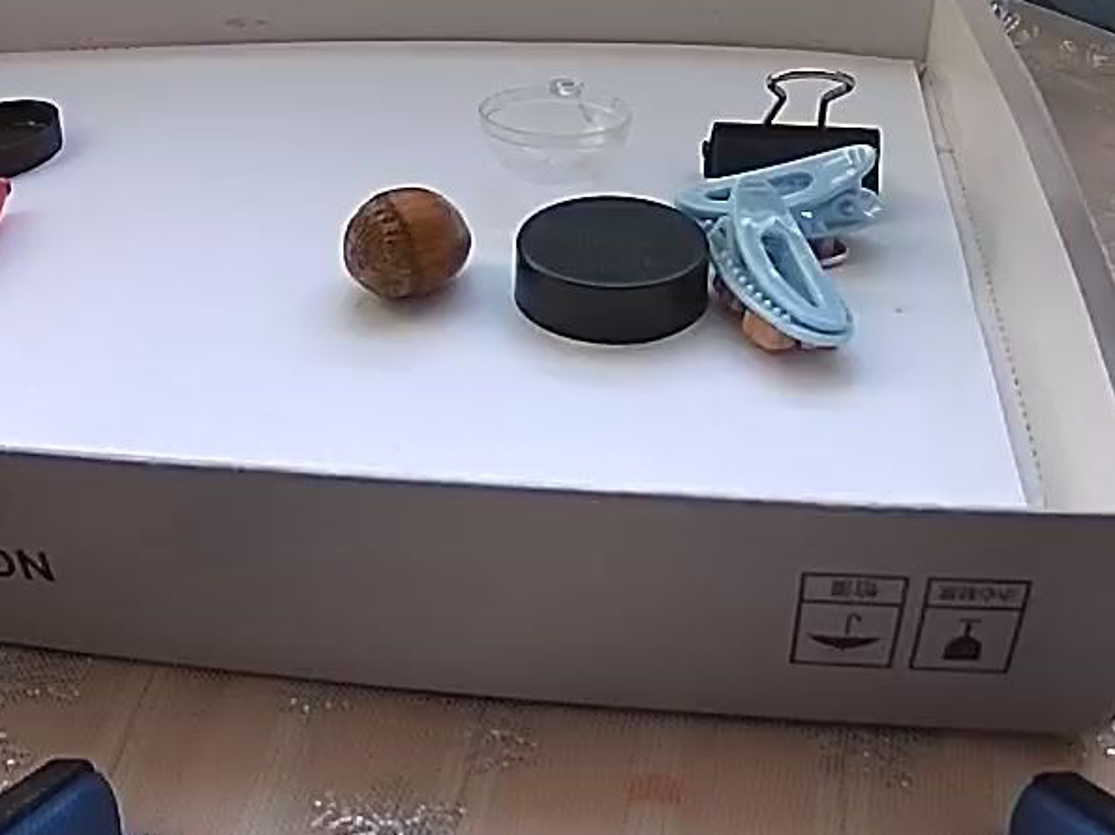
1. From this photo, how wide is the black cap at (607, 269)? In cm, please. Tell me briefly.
A grasp on the black cap at (607, 269) requires a jaw opening of about 3.2cm.
